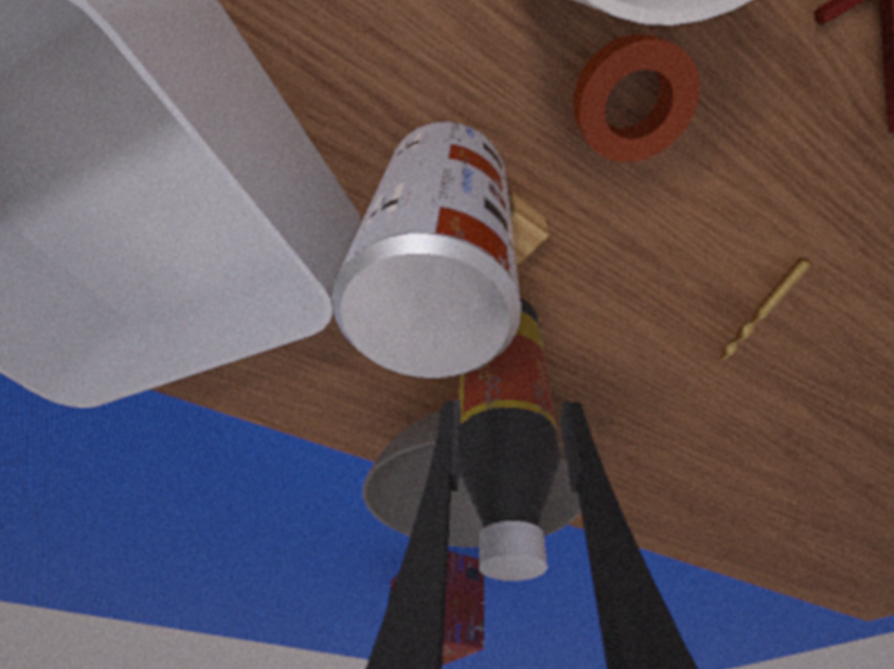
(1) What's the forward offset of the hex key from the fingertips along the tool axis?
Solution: Depth-wise, along the approach, the hex key lies in front of the fingers by 14.1 cm.
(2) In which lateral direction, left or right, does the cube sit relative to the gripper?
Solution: To reach the cube, the hand has to go right.
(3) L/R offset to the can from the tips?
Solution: The arm's lateral step to align the jaws with the can is 2.5 cm left.
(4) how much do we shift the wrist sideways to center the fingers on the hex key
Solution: The arm's lateral step to align the jaws with the hex key is 17.6 cm right.
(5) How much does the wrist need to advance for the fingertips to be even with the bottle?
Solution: To be level with the bottle, the gripper must still advance 2.6 cm.
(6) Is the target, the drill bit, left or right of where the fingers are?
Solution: To bring the tool in line with the drill bit, nudge it right.
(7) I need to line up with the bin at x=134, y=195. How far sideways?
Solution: With respect to the gripper tips, the lateral displacement of the bin is 21.5 cm left.
